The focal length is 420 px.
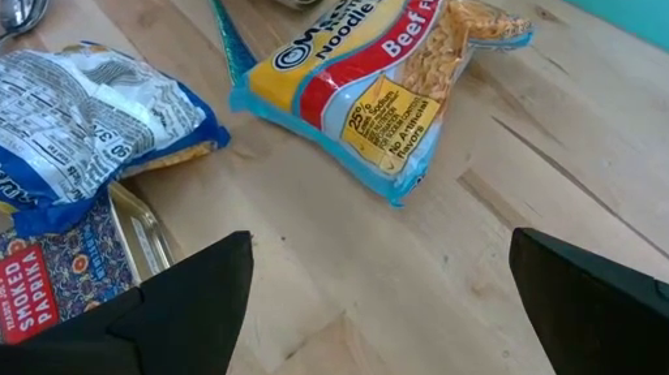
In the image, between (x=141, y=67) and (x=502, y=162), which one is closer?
(x=502, y=162)

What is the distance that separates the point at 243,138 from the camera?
0.246 m

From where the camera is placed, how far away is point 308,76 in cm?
20.6

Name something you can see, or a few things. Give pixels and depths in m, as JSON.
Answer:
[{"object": "blue bag", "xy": [68, 104], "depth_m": 0.206}, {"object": "beef noodle soup packet", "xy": [381, 60], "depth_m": 0.201}]

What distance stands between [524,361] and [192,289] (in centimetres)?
16.1

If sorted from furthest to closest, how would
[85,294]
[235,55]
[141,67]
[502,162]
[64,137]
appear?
1. [235,55]
2. [141,67]
3. [502,162]
4. [64,137]
5. [85,294]

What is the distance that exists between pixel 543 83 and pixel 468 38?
0.080 meters

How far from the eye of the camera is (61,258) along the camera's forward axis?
17.8 cm

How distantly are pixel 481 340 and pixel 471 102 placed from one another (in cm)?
13.0

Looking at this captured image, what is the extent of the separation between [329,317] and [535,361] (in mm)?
93

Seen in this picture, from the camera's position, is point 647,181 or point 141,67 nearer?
point 647,181

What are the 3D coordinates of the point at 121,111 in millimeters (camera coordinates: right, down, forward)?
(-100, -36, 203)

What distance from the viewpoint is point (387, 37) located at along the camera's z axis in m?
0.204

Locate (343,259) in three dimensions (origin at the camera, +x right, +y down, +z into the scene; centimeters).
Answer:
(0.5, 3.5, 20.9)

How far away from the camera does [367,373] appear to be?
18.7 cm

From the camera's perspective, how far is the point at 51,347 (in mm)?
47

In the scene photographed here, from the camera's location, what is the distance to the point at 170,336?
2.72 inches

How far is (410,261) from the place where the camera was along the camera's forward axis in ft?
0.674
